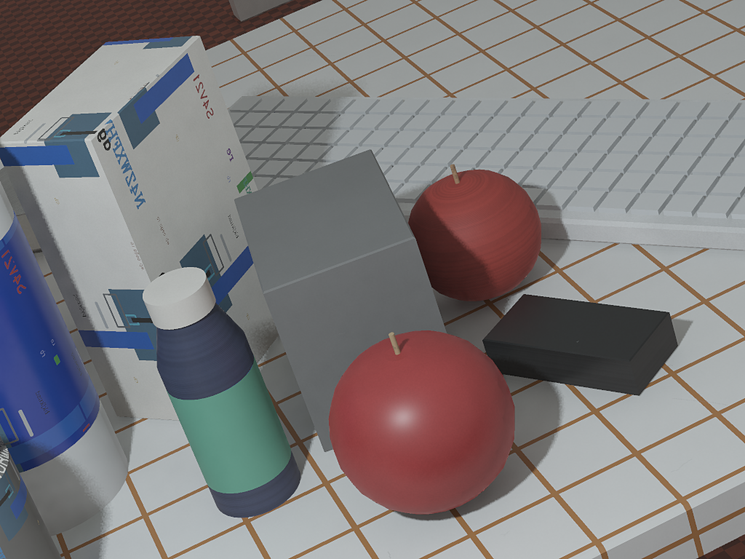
Question: Along the viewing direction, how far away is the keyboard at (537, 144)?
A) 1.52 m B) 1.05 m C) 2.19 m D) 0.72 m
Answer: B)

Question: Along the viewing direction, how far away is the bottle at (220, 397)?
A) 0.82 m B) 4.93 m C) 2.72 m D) 1.49 m
Answer: A)

Question: Along the viewing direction, how far away is the point at (454, 371)?
A) 0.78 m B) 0.50 m
Answer: A)

Question: Along the viewing direction, how far away is the box at (335, 271)?
A) 0.40 m B) 0.84 m C) 0.19 m
Answer: B)

Question: Along the viewing direction, how far away is the block at (582, 343)?
A) 0.41 m B) 1.79 m C) 0.86 m D) 0.20 m
Answer: C)

Question: Along the viewing direction, how far away is the point at (462, 159)?
A) 4.08 m B) 2.08 m C) 1.06 m
Answer: C)

Question: In terms of distance to the camera, which is greater: the point at (359, 137) or the point at (340, 279)?
A) the point at (359, 137) B) the point at (340, 279)
Answer: A)

Question: How far do you reckon the keyboard at (537, 144) is from the point at (462, 159)?
A) 0.10 m B) 0.44 m C) 0.20 m D) 0.04 m
Answer: D)

